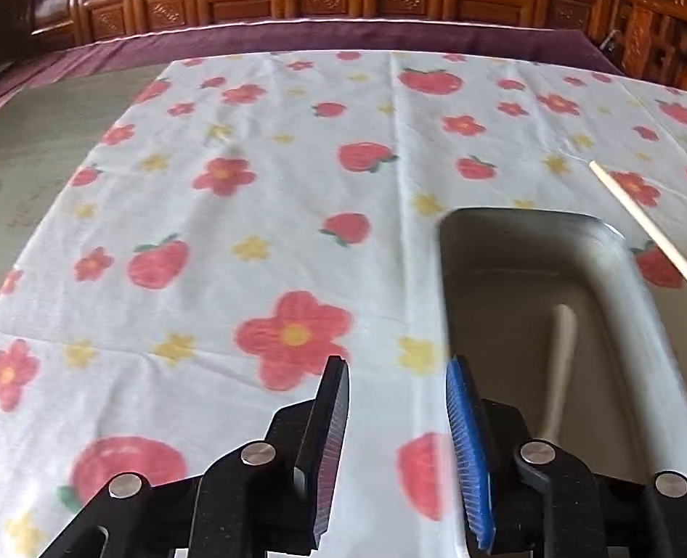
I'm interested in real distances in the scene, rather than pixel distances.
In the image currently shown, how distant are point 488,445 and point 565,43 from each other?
120.3 cm

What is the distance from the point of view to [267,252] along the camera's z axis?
313 millimetres

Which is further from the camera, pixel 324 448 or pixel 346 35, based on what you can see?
pixel 346 35

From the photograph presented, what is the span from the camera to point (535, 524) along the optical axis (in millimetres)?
65

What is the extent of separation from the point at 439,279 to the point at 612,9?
1.191 metres

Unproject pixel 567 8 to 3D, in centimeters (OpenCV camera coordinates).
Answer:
(61.9, -77.6, 98.4)

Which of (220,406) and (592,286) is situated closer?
(220,406)

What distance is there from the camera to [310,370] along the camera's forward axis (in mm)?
250

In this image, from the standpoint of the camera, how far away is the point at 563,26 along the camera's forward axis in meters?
1.018

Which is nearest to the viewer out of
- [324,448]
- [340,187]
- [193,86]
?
[324,448]

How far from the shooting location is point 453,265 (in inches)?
11.08

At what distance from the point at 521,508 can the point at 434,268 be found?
0.534 ft

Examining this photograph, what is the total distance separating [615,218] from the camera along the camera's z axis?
327 millimetres

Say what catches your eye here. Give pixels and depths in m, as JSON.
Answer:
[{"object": "strawberry-and-flower cloth", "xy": [226, 229], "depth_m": 0.331}]

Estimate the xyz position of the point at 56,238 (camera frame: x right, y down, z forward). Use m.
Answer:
(-0.257, -0.032, 0.336)

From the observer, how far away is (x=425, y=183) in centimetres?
36.1

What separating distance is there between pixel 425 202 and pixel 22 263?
0.352 m

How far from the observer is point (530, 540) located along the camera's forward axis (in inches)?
2.58
